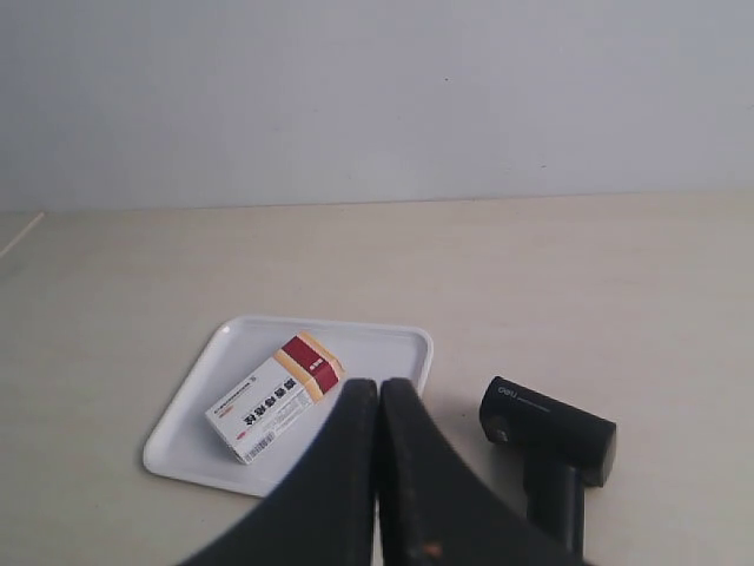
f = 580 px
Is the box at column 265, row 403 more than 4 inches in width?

nope

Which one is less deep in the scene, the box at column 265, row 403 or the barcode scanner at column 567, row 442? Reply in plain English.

From the camera's viewpoint, the closer of the box at column 265, row 403 and the barcode scanner at column 567, row 442 is the barcode scanner.

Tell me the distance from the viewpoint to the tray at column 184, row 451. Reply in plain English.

The tray at column 184, row 451 lies at roughly 22.6 inches from the camera.

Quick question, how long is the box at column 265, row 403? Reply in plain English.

The physical length of the box at column 265, row 403 comes to roughly 4.8 inches.

